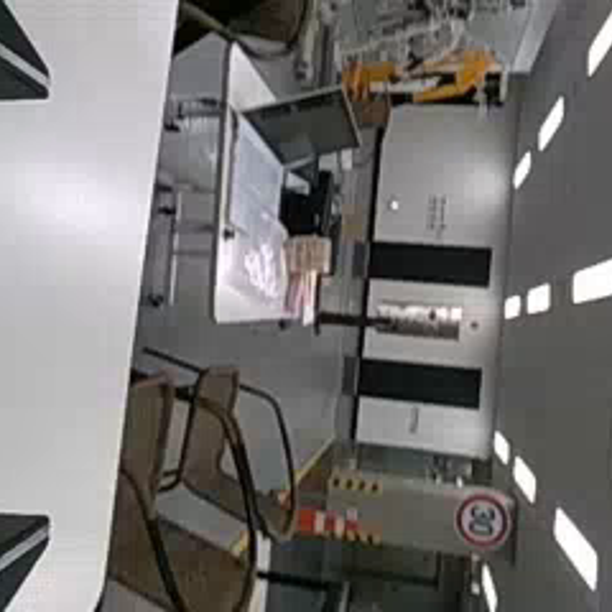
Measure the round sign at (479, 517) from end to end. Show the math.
Actual size ~ 43.0 cm
Opposite edges: (464, 502), (501, 540)
Size in pixels = sqrt((501 - 464)**2 + (540 - 502)**2) = 53 px
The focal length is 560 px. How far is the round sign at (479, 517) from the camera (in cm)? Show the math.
Depth = focal length * actual size / size in pixels = 560 * 43.0 / 53 = 454.3 cm
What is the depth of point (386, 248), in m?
10.48
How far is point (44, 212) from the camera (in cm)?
47.0
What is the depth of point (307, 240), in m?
1.68
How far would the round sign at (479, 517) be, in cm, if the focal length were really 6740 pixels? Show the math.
Depth = focal length * actual size / size in pixels = 6740 * 43.0 / 53 = 5468.3 cm
